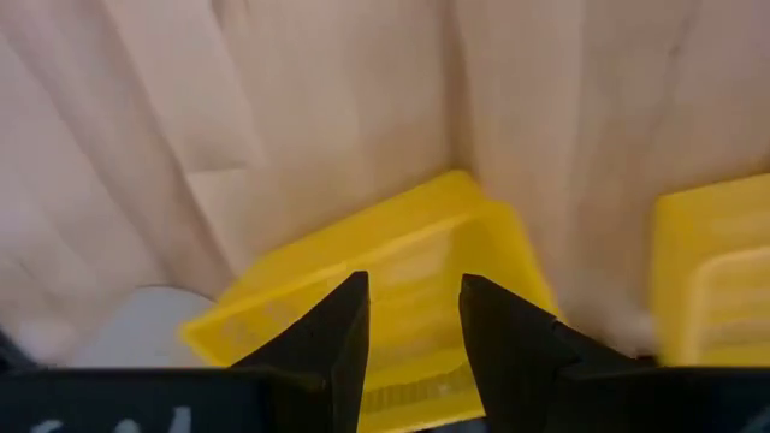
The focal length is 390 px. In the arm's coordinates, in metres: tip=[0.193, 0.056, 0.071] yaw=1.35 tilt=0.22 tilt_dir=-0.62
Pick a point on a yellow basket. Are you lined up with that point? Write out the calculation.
Yellow basket: at (712, 218)
Spot straight below the gripper: (422, 164)
Gap right in the image ~ 0.120 m
Gap up in the image ~ -0.011 m
Image right, in the arm's axes = (cos(yaw), sin(yaw)) = (cos(1.35), sin(1.35)) = (0.219, 0.976)
Image up, in the arm's axes = (-sin(yaw), cos(yaw)) = (-0.976, 0.219)
Move = gap right * image right + gap up * image up = 0.120 * (0.219, 0.976) + (-0.011) * (-0.976, 0.219) = (0.037, 0.115) m
Target = tip + move = (0.193, 0.056) + (0.037, 0.115) = (0.230, 0.171) m
Length of the move = sqrt(0.037**2 + 0.115**2) = 0.121 m
Lined up (within 0.02 m)? 0.121 >= 0.02, so no
